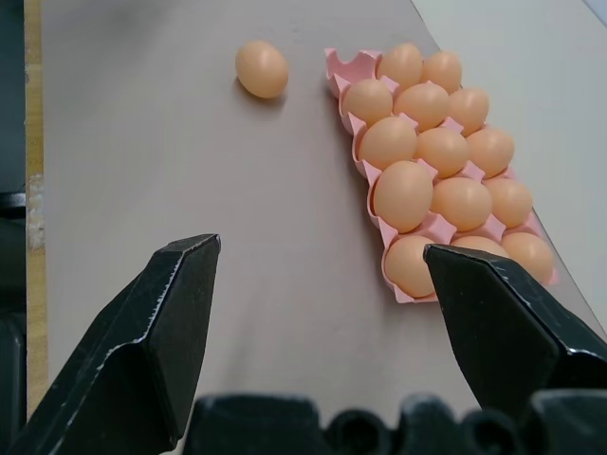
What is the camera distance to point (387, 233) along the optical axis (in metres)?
0.24

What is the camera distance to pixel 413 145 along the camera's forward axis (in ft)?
0.89

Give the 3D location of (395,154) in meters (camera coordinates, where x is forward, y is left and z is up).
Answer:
(0.264, -0.068, 0.050)

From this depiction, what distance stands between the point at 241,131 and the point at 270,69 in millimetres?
52

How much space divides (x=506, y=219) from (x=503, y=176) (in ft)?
0.15

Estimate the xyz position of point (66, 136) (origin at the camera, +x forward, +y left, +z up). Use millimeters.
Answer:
(246, 153, 60)

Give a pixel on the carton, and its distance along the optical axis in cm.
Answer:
[343,64], 33.5 cm

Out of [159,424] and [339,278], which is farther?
[339,278]

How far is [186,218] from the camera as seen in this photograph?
0.24 m

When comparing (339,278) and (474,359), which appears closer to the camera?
(474,359)

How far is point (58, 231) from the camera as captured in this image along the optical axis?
21.6 cm

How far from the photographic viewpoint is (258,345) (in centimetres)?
21.1

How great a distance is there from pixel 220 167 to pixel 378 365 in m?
0.17

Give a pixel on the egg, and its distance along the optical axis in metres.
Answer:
[263, 68], 0.283 metres

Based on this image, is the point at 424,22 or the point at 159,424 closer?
the point at 159,424

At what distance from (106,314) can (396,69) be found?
1.054 ft

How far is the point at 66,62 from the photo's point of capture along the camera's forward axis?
0.900 feet

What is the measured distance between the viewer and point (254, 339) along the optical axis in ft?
0.70

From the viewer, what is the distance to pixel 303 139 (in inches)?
11.86
